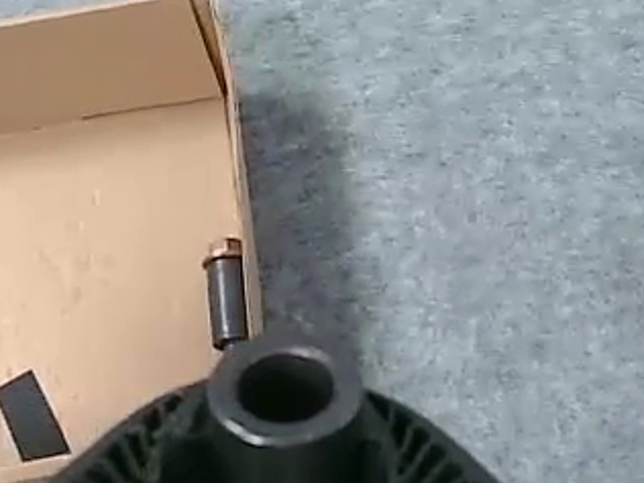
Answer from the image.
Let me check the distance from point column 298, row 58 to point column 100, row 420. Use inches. 7.3
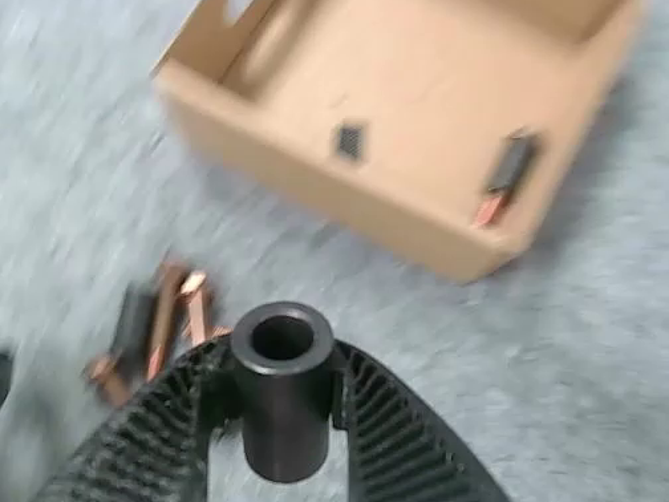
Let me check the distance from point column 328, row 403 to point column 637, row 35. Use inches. 13.9
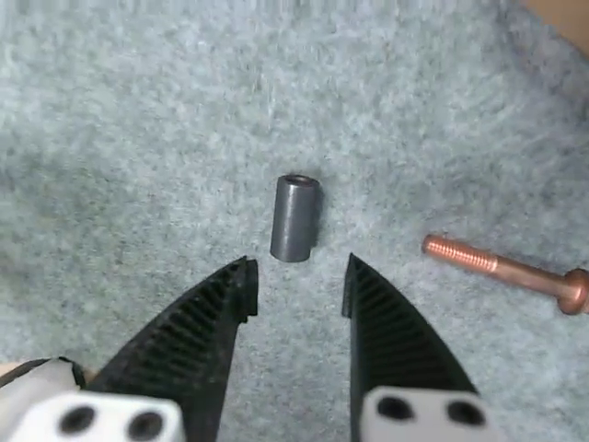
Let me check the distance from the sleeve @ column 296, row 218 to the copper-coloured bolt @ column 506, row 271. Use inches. 3.5
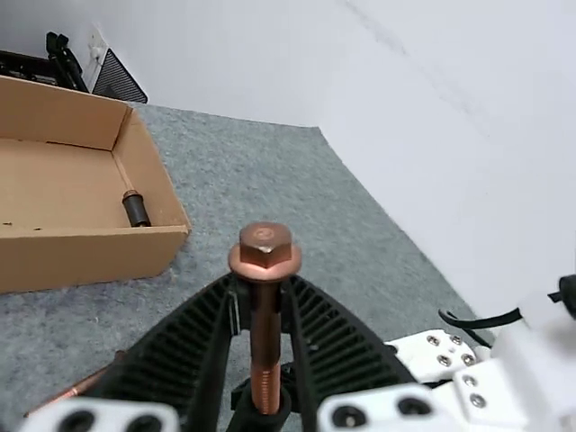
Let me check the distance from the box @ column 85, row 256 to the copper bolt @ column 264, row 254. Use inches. 9.0
